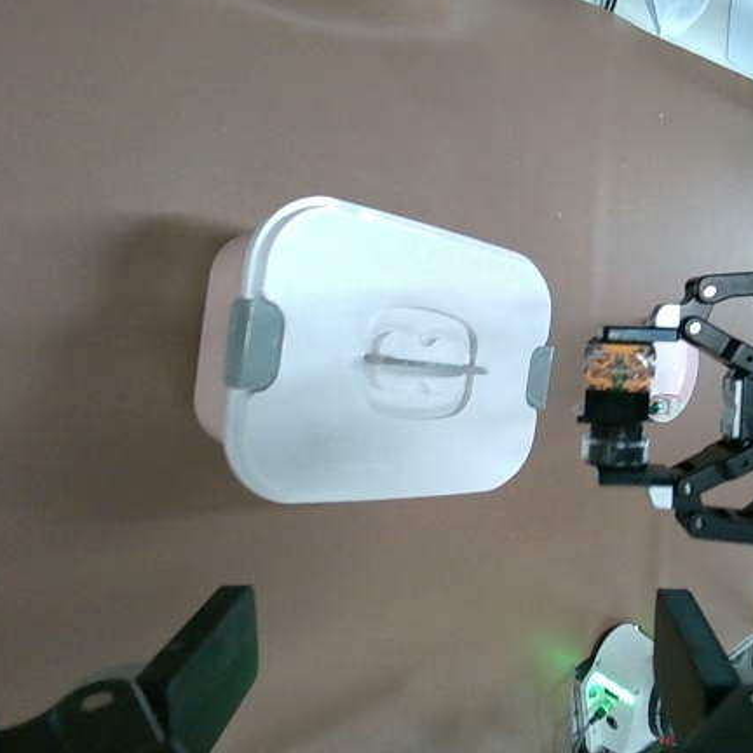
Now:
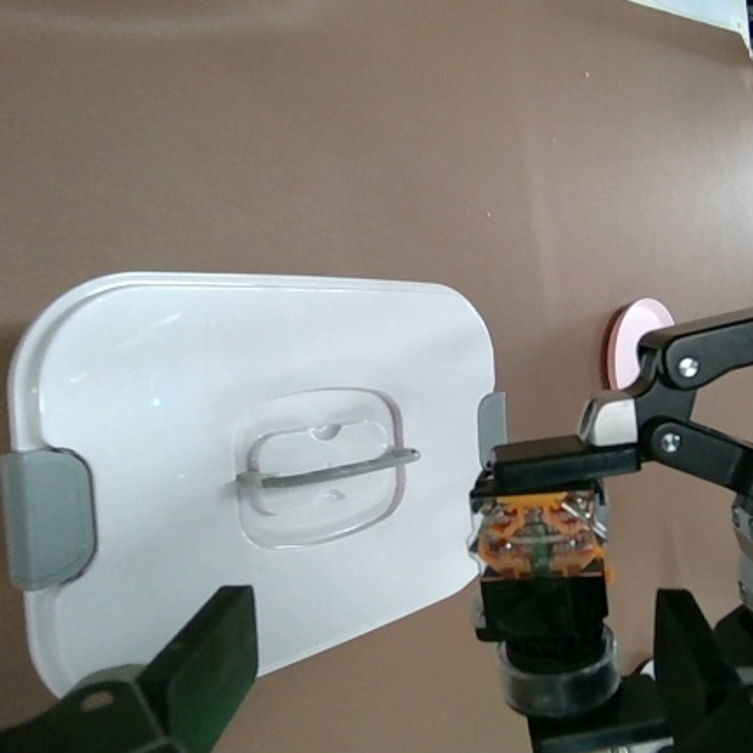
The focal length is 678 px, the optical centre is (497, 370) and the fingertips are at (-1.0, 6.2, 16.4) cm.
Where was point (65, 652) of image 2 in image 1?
[248, 437]
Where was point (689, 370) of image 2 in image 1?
[711, 292]
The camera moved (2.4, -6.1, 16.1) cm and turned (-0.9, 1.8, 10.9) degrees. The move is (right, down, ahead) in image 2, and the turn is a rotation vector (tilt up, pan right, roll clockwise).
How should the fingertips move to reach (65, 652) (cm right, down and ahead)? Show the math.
Match in image 1: (248, 437)
Lens distortion: small
Corrected for the turn = (248, 437) rotated by (0.9, -1.8, -10.9) degrees = (241, 475)
Shift in y = 475 - 652 = -177 px
Pixels from centre = 475 - 370 = 105 px
Depth = (focal length * move down - pixels from centre * move ahead) / shift = (678 * (-6.1) - 105 * 16.1) / (-177) = (-4135.8 - 1690.5) / (-177) = -5826.3 / (-177) = 32.9 cm
Right of the camera: about -21.2 cm
Down from the camera: about 13.9 cm
From the fingertips = (right, down, depth) - fingertips = (-21.2, 13.9, 32.9) - (-1.0, 6.2, 16.4) = (-20.2, 7.7, 16.5) cm
Between the fingers? no
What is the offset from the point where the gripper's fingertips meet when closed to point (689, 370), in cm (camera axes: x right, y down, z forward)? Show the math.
Match in image 1: (711, 292)
Lens distortion: small
Corrected for the turn = (711, 292) rotated by (0.9, -1.8, -10.9) degrees = (669, 245)
Shift in y = 245 - 370 = -125 px
Pixels from centre = 245 - 370 = -125 px
Depth = (focal length * move down - pixels from centre * move ahead) / shift = (678 * (-6.1) - (-125) * 16.1) / (-125) = (-4135.8 - (-2012.5)) / (-125) = -2123.3 / (-125) = 17.0 cm
Right of the camera = (x - centre x) * depth / focal length = (689 - 497) * 17.0 / 678 = 4.8 cm
Down from the camera = (y - centre y) * depth / focal length = (370 - 370) * 17.0 / 678 = 0.0 cm
From the fingertips = (right, down, depth) - fingertips = (4.8, 0.0, 17.0) - (-1.0, 6.2, 16.4) = (5.8, -6.2, 0.6) cm
Between the fingers? no
